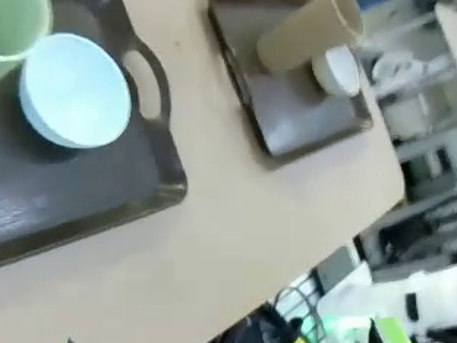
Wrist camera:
> From the tan cup seen at (328, 22) to the light blue bowl seen at (73, 88): what is the 3D move in camera-relative left/right, up/down and forward/back? I need it in cm.
left: 30.1 centimeters, then down: 12.3 centimeters, then back: 24.3 centimeters
> Robot gripper fingers open to 16 centimeters: is the tan cup too wide to fit between them?
no
